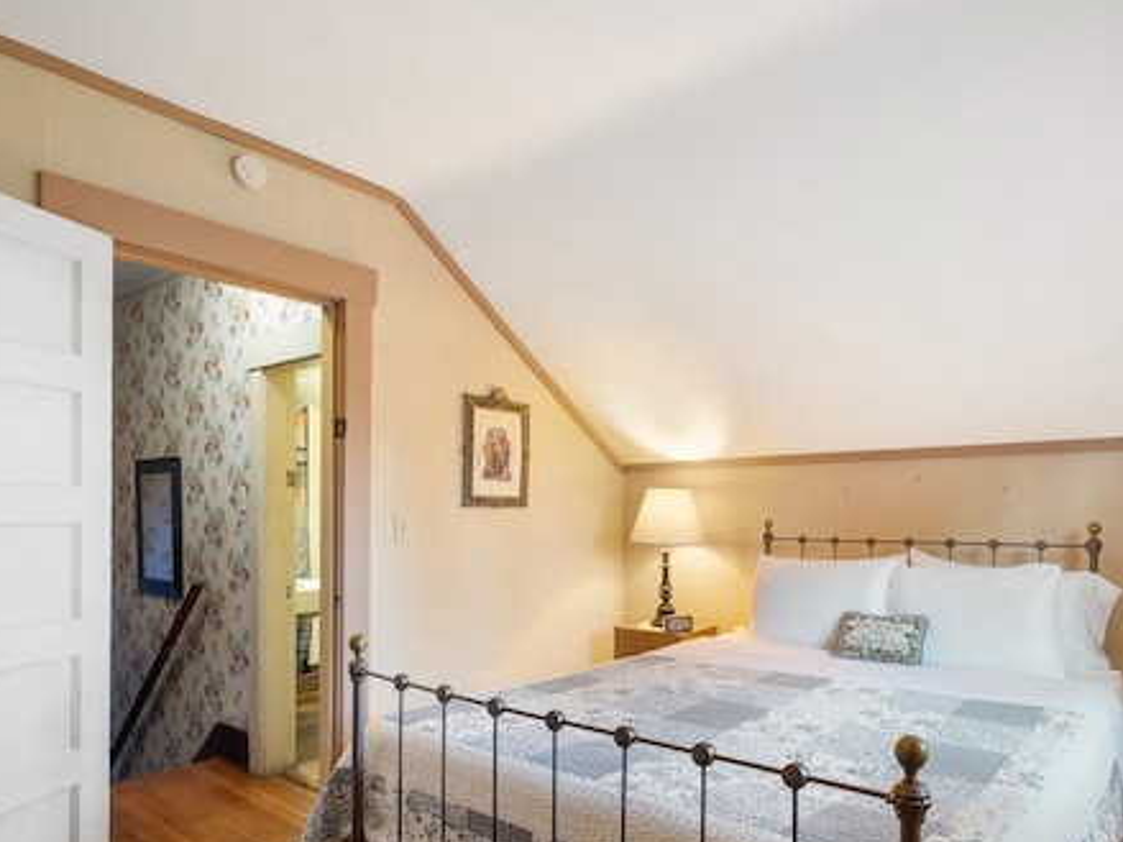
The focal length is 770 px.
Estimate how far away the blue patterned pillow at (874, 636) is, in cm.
282.2
